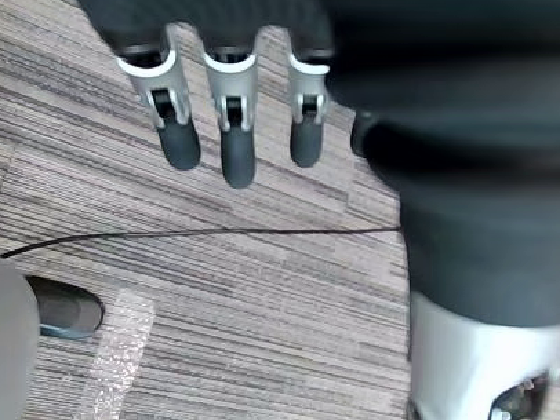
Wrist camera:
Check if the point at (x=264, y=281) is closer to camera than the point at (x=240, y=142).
No
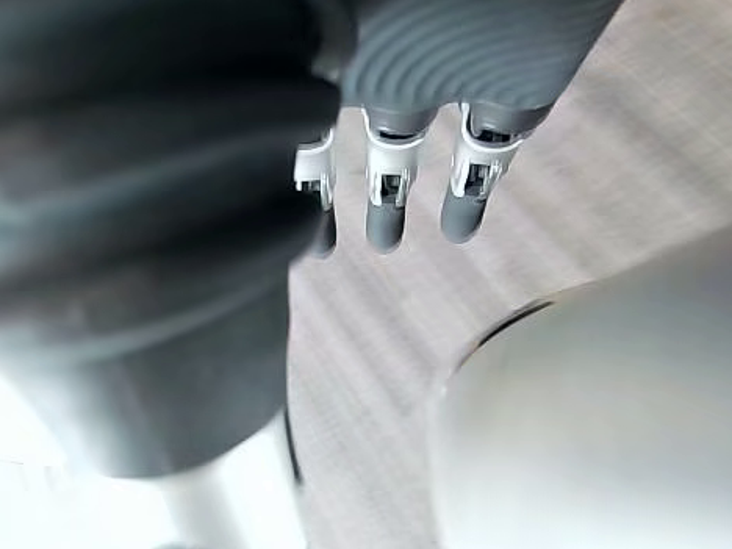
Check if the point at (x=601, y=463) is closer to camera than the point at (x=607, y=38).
Yes
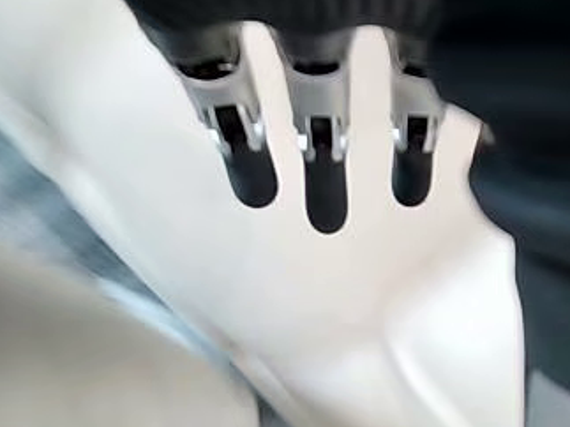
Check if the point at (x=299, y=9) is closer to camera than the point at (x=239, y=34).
Yes
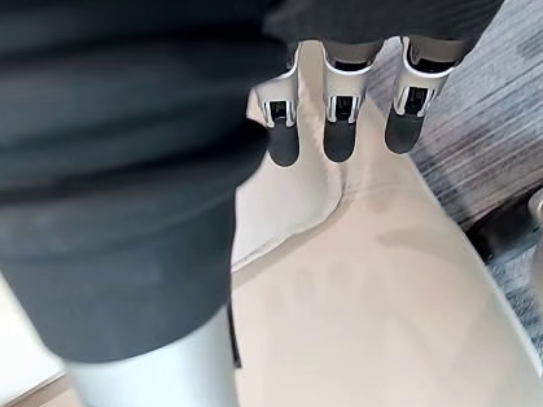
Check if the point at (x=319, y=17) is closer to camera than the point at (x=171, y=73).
No
